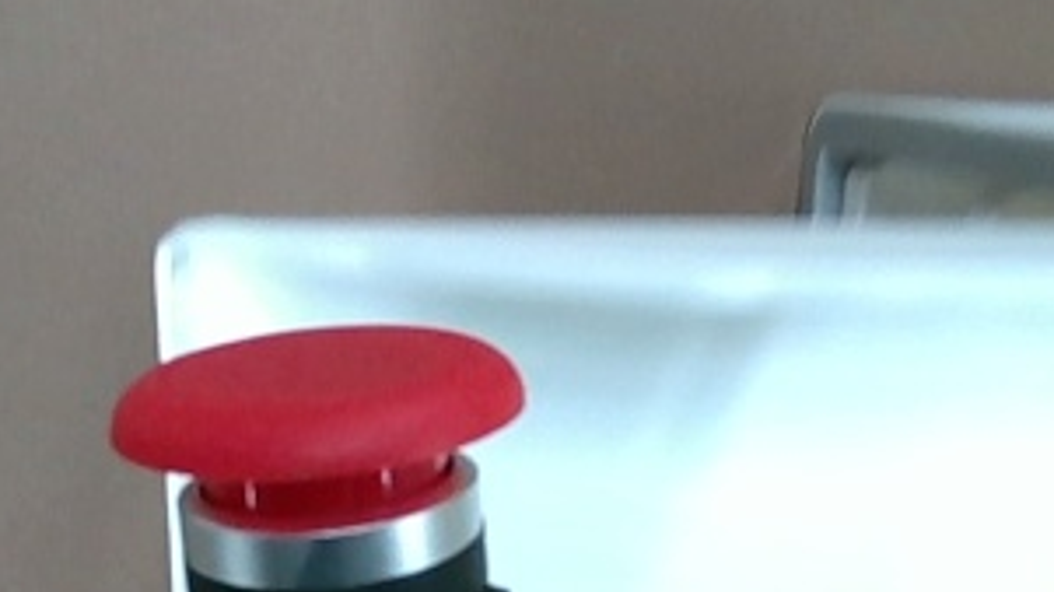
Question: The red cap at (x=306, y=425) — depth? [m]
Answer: 0.123 m

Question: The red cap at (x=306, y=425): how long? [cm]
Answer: 3.9 cm

